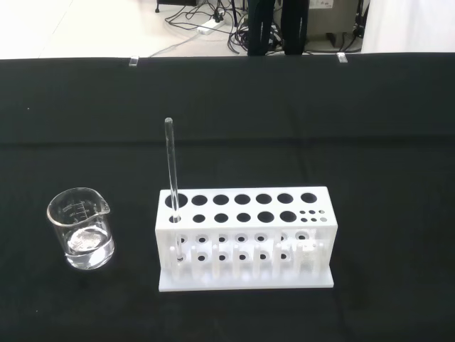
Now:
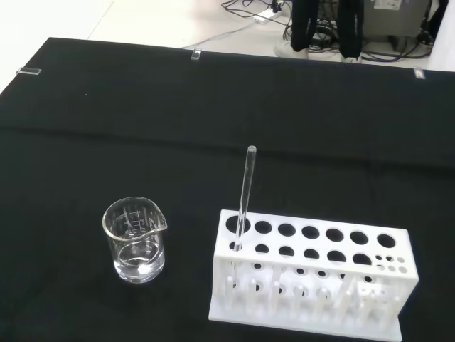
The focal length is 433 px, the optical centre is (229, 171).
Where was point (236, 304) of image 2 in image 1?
[183, 274]
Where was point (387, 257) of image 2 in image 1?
[309, 211]
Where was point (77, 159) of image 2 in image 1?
[23, 167]
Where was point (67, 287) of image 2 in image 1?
[21, 281]
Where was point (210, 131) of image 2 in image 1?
[151, 128]
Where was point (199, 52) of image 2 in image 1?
[137, 58]
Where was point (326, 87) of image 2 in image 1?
[258, 78]
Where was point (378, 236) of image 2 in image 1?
[302, 195]
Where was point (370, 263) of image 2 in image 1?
[295, 217]
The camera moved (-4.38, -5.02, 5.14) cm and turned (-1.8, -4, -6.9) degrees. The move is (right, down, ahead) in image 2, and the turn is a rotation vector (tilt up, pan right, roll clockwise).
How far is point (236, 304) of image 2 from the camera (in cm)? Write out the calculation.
Same point in image 1: (183, 274)
Lens distortion: small
Corrected for the turn = (183, 274) rotated by (1.8, 4, 6.9) degrees = (202, 255)
Parallax in y = 255 - 304 = -49 px
Pixels from centre = 255 - 171 = 84 px
Depth = (focal length * move down - pixels from centre * move ahead) / parallax = (433 * (-5.02) - 84 * 5.14) / (-49) = (-2173.66 - 431.76) / (-49) = -2605.42 / (-49) = 53.2 cm
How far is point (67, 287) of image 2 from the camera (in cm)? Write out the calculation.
Same point in image 1: (21, 281)
Lens distortion: small
Corrected for the turn = (21, 281) rotated by (1.8, 4, 6.9) degrees = (48, 241)
Parallax in y = 241 - 287 = -46 px
Pixels from centre = 241 - 171 = 70 px
Depth = (focal length * move down - pixels from centre * move ahead) / parallax = (433 * (-5.02) - 70 * 5.14) / (-46) = (-2173.66 - 359.8) / (-46) = -2533.46 / (-46) = 55.1 cm
